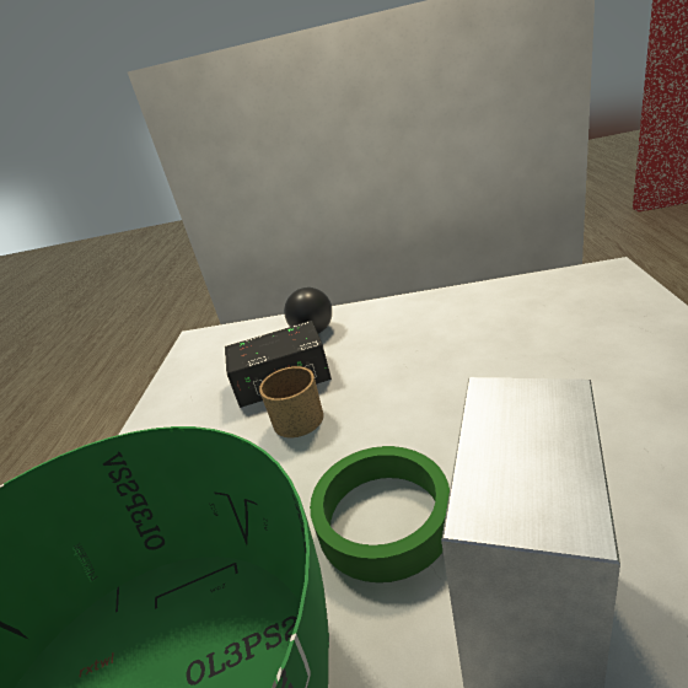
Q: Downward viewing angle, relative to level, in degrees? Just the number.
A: 30
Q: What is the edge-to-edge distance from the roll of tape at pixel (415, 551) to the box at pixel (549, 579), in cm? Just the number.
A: 2.0
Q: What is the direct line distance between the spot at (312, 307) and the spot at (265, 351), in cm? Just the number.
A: 9.0
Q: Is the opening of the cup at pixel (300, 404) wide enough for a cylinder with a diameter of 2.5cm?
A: Yes.
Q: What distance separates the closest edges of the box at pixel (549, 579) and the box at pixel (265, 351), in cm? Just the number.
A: 23.0
